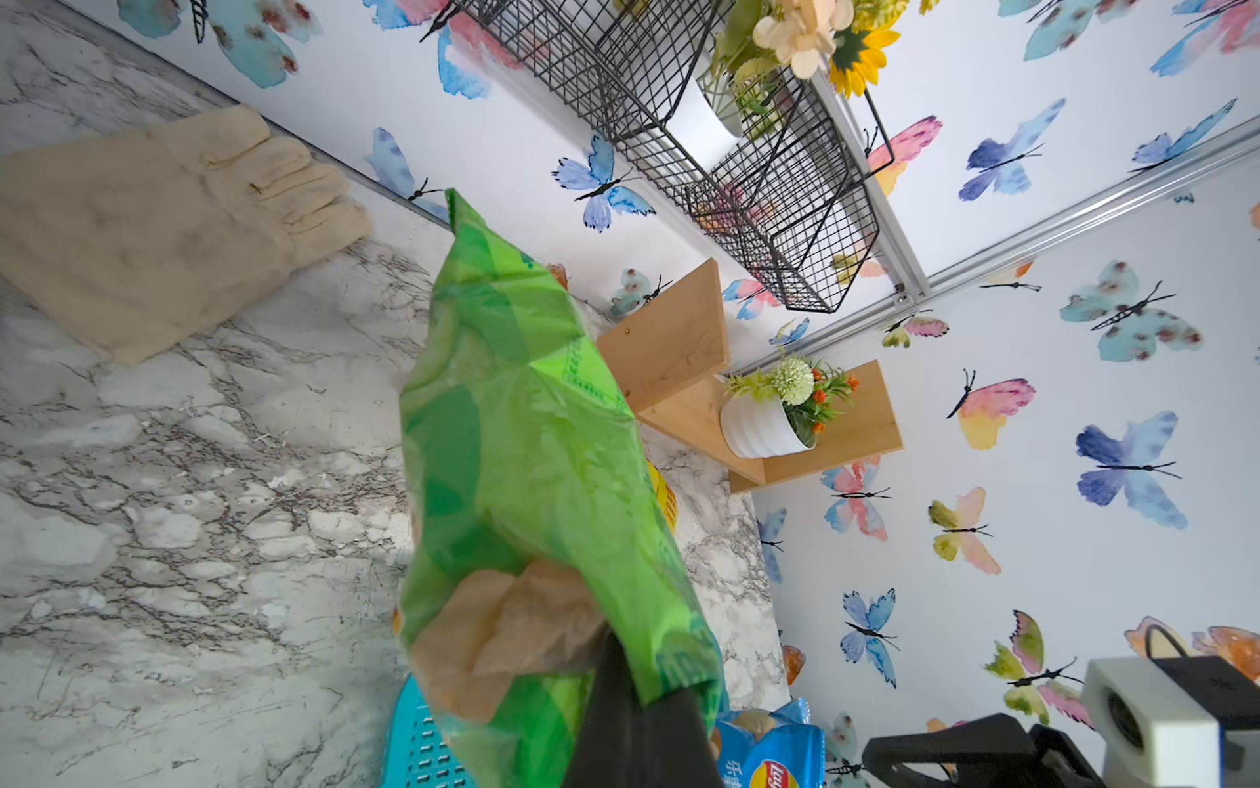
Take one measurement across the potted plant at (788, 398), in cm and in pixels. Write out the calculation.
True span: about 13.6 cm
Endpoints: (782, 359), (797, 451)
Apparent span = sqrt((797 - 782)^2 + (451 - 359)^2) = 93 px
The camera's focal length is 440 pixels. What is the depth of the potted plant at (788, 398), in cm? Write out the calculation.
Distance = focal length * true span / apparent span = 440 * 13.6 / 93 = 64.3 cm
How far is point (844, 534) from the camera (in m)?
0.825
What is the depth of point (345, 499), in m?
0.366
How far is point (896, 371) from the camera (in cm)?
82.9
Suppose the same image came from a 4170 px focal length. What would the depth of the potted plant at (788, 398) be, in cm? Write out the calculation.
Distance = focal length * true span / apparent span = 4170 * 13.6 / 93 = 609.8 cm
